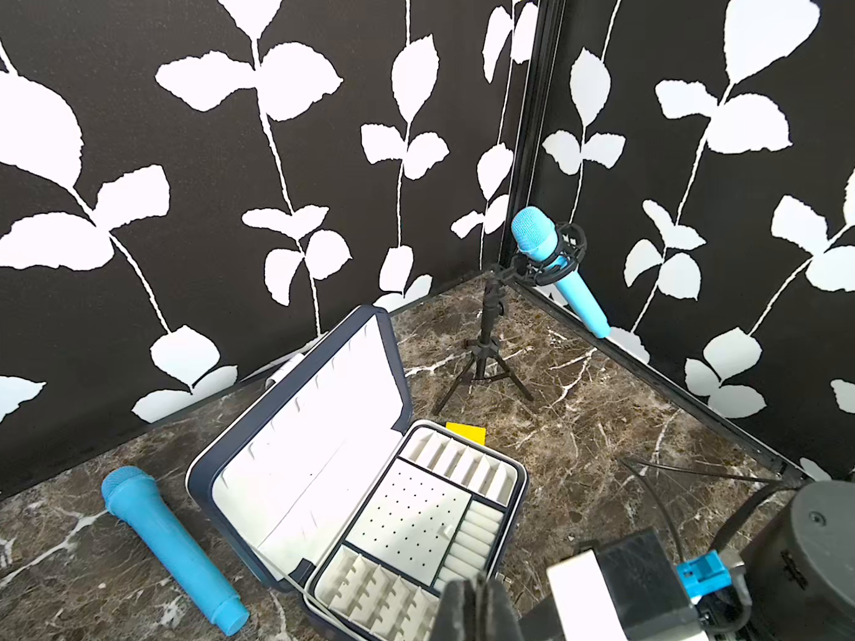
- Of the lid at <280, 480> and the blue microphone at <533, 231>, which lies nearer to the camera?
[A] the lid
[B] the blue microphone
- [A] the lid
- How long is the lid at <280, 480> from one end to the other?
[A] 2 inches
[B] 9 inches
[C] 5 inches
[D] 18 inches
- [B] 9 inches
